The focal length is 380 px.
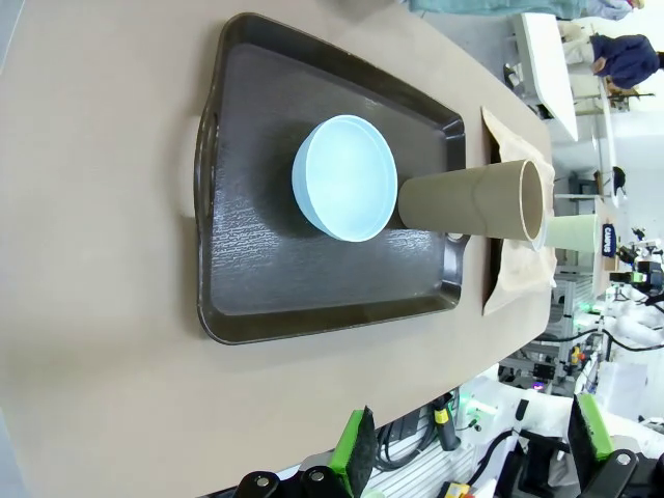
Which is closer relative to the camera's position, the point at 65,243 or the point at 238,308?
the point at 65,243

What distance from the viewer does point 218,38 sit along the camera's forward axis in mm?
270

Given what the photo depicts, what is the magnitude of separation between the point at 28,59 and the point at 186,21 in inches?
5.17

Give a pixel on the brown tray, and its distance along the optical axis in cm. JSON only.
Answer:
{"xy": [259, 259], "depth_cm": 30.1}

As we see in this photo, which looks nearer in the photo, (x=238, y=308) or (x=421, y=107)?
(x=238, y=308)

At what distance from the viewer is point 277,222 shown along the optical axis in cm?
30.9

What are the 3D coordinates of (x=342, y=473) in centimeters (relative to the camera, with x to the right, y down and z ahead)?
(0.5, 5.7, 8.8)

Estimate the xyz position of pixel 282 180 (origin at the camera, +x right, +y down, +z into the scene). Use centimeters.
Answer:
(-3.4, -6.4, 30.8)

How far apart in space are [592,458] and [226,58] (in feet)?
1.070

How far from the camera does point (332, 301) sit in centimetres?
35.1

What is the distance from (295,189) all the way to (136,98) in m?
0.145

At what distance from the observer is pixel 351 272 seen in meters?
0.363

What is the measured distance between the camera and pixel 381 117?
1.236ft

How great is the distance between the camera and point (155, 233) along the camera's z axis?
0.836ft

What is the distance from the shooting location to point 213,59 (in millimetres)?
269

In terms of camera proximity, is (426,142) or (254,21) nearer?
(254,21)

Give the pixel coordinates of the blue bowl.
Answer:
(347, 178)

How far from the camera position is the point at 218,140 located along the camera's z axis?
0.271 m

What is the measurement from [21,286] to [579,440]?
0.297 meters
